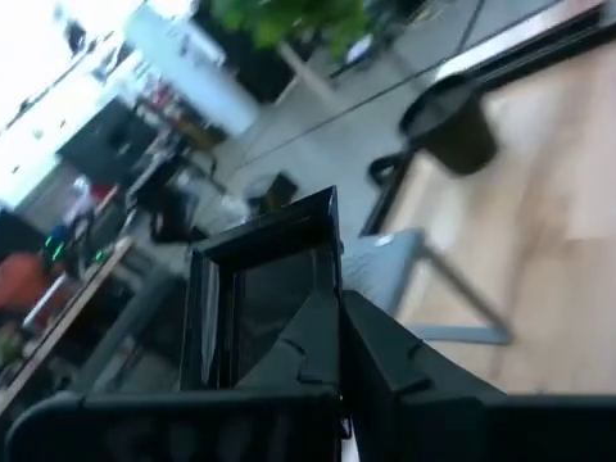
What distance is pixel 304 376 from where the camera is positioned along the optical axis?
0.062 m

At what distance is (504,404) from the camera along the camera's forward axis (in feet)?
0.119

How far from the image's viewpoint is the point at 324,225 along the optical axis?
13.0 centimetres

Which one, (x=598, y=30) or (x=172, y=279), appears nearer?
(x=598, y=30)

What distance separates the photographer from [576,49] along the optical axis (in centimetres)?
57.8

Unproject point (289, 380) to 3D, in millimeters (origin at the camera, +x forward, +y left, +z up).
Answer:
(61, 3, -22)

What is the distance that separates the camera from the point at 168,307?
2.432m

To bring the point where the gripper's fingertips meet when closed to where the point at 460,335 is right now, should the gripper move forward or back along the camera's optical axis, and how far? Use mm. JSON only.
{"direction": "forward", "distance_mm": 296}

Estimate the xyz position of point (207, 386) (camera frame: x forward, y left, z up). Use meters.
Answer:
(0.129, 0.032, -0.049)

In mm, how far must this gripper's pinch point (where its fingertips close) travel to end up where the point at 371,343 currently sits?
34

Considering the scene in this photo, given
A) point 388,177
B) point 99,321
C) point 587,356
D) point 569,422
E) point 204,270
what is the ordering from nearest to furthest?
point 569,422 < point 204,270 < point 587,356 < point 388,177 < point 99,321

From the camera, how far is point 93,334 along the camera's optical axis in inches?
93.32

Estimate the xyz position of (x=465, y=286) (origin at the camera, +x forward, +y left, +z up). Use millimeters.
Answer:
(347, -131, -47)

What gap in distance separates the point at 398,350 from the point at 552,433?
0.115 feet

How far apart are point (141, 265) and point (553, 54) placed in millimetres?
2411

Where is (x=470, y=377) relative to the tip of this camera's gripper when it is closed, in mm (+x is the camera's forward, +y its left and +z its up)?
(-46, -16, -2)

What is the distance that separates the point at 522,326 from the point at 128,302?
242.2 centimetres

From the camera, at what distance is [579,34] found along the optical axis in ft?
1.895

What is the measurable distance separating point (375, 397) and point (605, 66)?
0.633 meters

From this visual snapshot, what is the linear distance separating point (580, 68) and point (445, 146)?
21.6 cm

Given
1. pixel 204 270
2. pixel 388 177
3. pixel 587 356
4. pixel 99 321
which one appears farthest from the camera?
pixel 99 321

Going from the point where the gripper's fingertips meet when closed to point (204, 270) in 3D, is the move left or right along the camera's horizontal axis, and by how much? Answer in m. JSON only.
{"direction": "left", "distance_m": 0.046}

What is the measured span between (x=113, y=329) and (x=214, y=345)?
2.579 metres

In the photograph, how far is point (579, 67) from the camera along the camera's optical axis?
56.5 cm

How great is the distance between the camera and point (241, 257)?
14.4 centimetres

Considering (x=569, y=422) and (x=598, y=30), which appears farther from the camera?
(x=598, y=30)

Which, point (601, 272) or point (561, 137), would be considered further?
point (561, 137)
